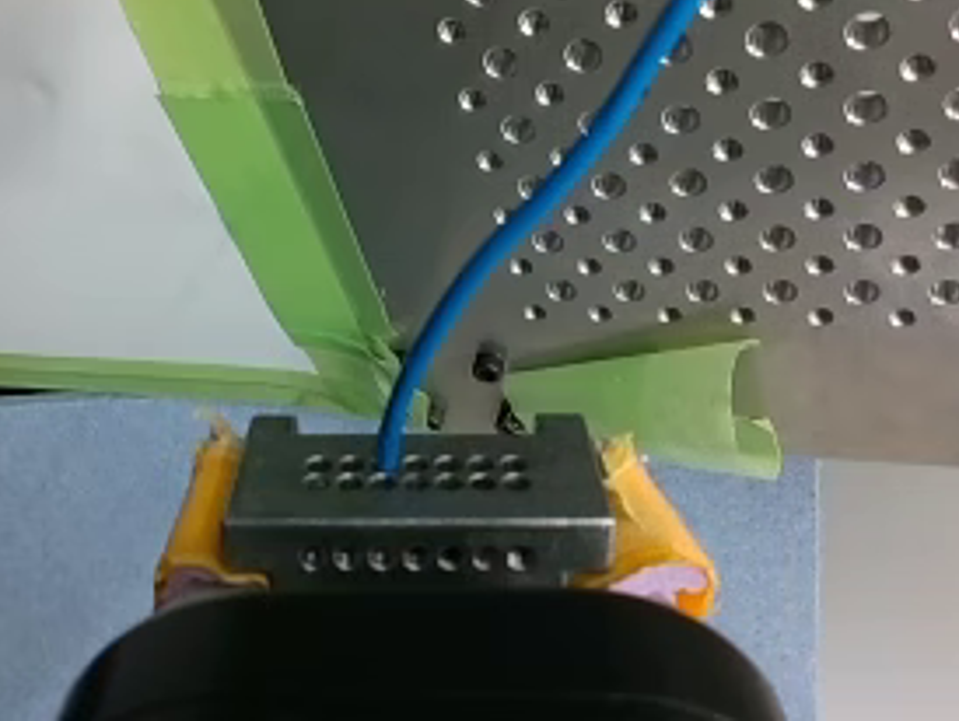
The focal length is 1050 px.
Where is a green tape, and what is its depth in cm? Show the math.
Pixel: (663, 397)
Opposite edges: (519, 411), (750, 411)
Size in the image = 750 - 519 = 231 px
Physical size: about 7.5 cm
Depth = focal length * physical size / size in the image = 1050 * 7.5 / 231 = 34.1 cm
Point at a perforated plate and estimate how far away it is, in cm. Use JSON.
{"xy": [859, 194], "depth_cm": 26.0}
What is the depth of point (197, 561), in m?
0.126
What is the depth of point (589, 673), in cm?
9.3
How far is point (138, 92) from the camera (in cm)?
30.4
